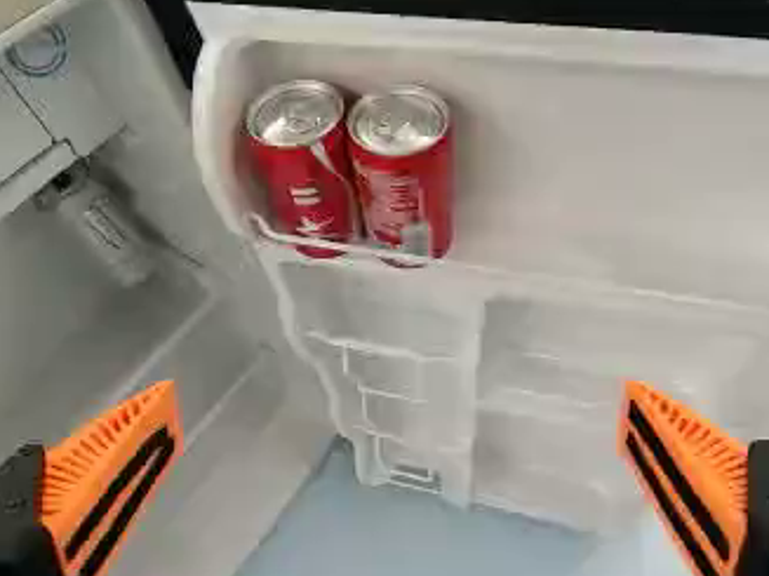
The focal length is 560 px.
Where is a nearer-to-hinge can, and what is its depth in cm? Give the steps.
Location: (304, 165)
Edge pixels: (290, 81), (306, 237)
Apparent size = √((306 - 290)² + (237 - 81)²) = 157 px
True size ≈ 9.1 cm
Distance from the camera = focal length · true size / apparent size = 560 · 9.1 / 157 = 32.5 cm
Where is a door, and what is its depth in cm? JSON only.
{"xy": [652, 182], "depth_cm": 31.4}
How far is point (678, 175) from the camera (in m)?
0.306
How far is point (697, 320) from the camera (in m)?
0.312
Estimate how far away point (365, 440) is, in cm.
68.5
